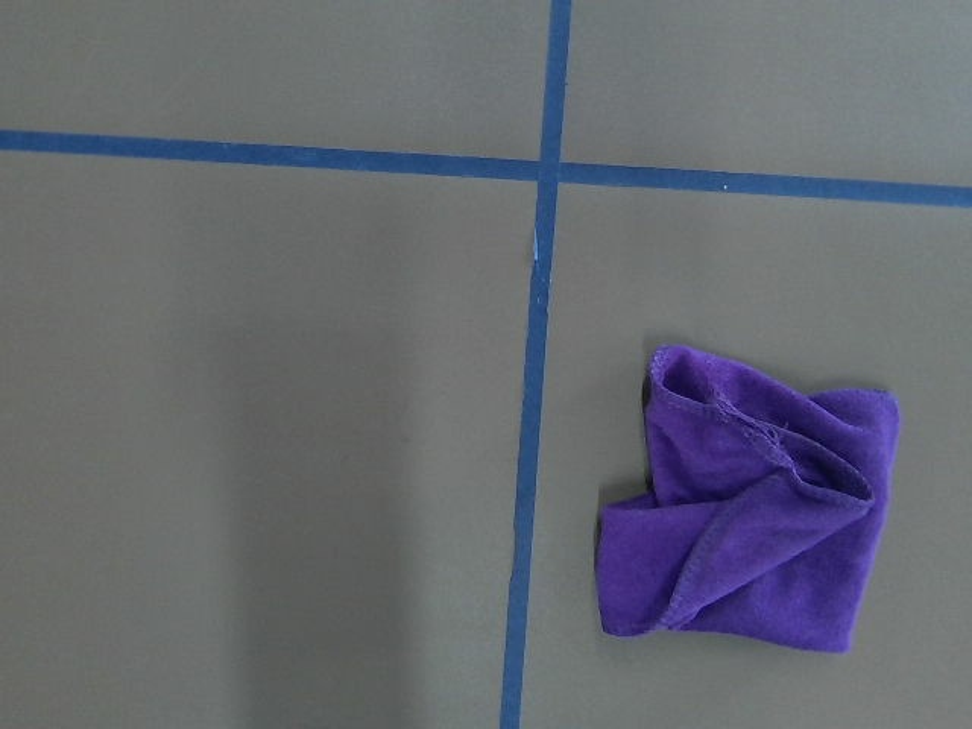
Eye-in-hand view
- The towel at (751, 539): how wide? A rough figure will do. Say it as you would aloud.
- eleven centimetres
